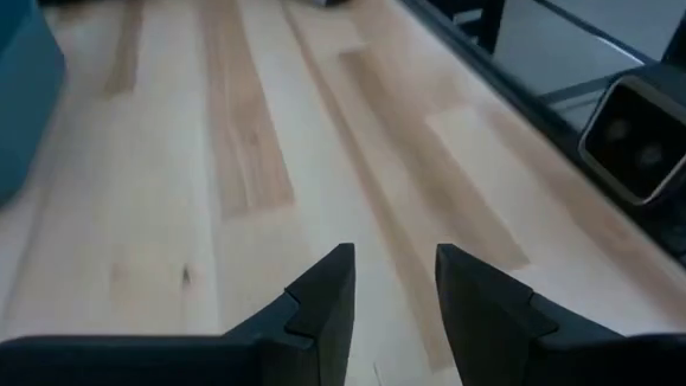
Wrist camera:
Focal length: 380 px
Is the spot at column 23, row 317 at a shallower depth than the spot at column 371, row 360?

no

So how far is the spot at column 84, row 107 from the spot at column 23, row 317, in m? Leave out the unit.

0.174

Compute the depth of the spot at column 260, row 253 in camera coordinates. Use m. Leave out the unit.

0.184

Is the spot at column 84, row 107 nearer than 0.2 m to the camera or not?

no

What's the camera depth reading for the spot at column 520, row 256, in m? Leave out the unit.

0.170

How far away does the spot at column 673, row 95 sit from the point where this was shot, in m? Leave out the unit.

0.156

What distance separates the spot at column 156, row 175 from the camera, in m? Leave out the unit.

0.229

